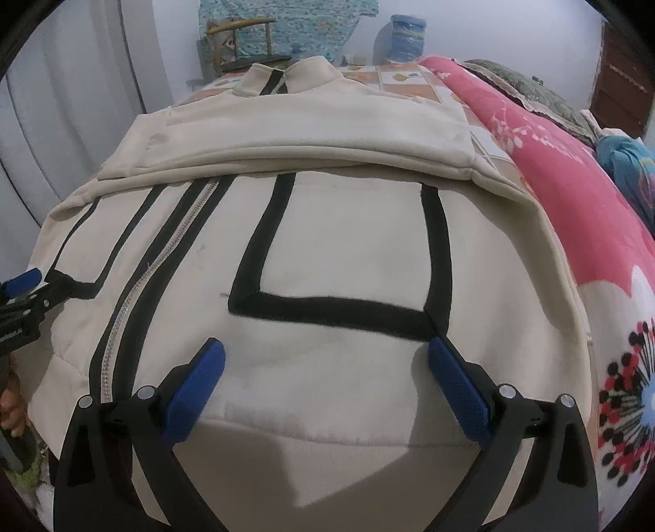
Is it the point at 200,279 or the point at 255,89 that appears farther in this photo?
the point at 255,89

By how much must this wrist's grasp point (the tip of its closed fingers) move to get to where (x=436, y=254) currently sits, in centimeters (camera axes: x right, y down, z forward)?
(6.3, -4.6, 0.6)

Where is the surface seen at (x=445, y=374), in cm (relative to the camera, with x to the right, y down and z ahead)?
(4.9, 4.2, 8.8)

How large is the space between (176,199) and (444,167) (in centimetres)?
21.5

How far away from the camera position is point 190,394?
7.2cm

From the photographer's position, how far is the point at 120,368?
0.300 ft

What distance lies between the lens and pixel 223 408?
0.294 ft

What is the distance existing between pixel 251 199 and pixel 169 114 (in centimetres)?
30.8

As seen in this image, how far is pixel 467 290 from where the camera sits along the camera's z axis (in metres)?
0.122

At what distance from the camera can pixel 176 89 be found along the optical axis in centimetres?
116.9

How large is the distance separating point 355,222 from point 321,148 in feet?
0.230

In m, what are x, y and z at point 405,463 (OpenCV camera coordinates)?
(0.032, 0.078, 0.076)

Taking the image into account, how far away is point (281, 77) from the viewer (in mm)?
288

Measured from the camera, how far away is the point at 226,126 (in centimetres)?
22.3

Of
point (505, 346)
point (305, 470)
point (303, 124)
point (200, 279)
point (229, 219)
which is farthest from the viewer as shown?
point (303, 124)

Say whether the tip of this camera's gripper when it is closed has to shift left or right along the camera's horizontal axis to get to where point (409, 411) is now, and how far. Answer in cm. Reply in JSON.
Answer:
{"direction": "right", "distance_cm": 3.4}

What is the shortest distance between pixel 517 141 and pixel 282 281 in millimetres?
329

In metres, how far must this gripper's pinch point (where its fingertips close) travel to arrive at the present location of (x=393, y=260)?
0.055

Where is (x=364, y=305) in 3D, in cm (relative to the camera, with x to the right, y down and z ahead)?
(1.9, 1.7, 11.8)

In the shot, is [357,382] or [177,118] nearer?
[357,382]

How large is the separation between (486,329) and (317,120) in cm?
22.2

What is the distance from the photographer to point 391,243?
141mm

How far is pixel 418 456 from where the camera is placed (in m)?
0.077

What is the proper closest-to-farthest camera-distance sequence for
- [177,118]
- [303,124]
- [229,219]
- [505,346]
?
[505,346] < [229,219] < [303,124] < [177,118]

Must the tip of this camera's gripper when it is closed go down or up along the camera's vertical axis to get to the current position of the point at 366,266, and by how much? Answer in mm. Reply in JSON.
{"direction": "up", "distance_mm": 38}

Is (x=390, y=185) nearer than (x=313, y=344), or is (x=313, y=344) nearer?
(x=313, y=344)

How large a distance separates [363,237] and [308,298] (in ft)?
0.166
